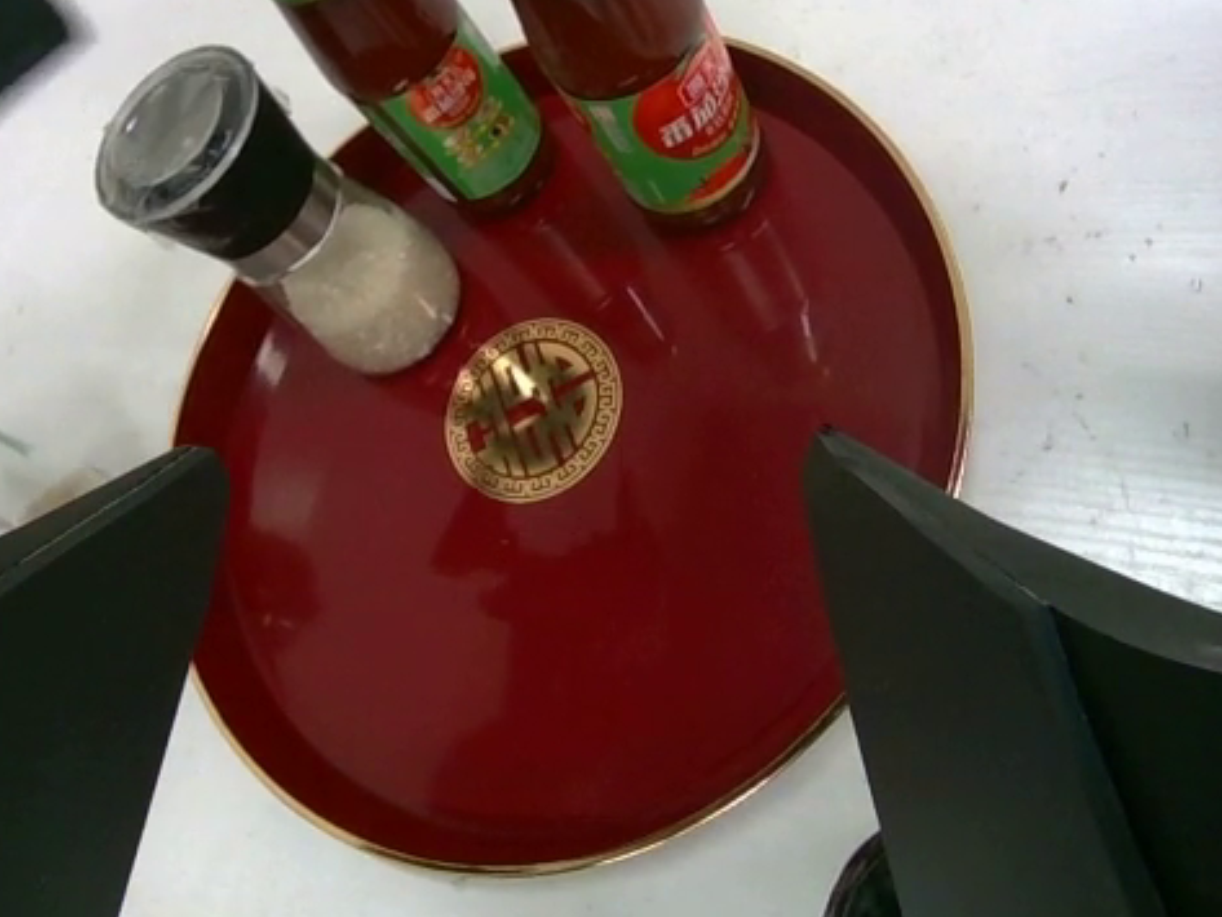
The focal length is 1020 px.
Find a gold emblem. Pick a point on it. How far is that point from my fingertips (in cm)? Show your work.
Where the fingertips would meet: at (510, 464), depth: about 14.9 cm
Gold emblem: at (530, 424), depth: about 36.6 cm
Forward = object depth - fingertip depth = 36.6 - 14.9 = 21.7 cm
Right of the fingertips: about 0.0 cm
Down from the fingertips: about 1.4 cm
Distance = sqrt(forward^2 + right^2 + down^2) = sqrt(21.7^2 + 0.0^2 + 1.4^2) = 21.7 cm
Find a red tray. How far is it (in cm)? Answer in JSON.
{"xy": [530, 678], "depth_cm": 32.7}
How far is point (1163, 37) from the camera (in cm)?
32.7
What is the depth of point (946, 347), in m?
0.301
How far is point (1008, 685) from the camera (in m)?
0.083
